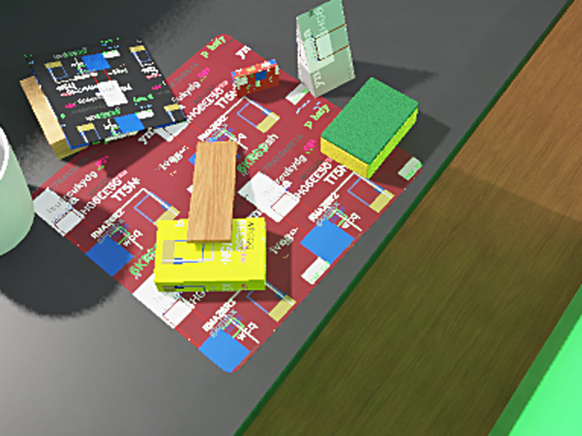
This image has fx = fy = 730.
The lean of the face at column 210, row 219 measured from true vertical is 77 degrees.
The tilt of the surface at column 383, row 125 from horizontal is 0 degrees.
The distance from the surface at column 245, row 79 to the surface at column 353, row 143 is 171 mm.
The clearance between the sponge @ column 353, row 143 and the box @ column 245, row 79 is 106 mm.
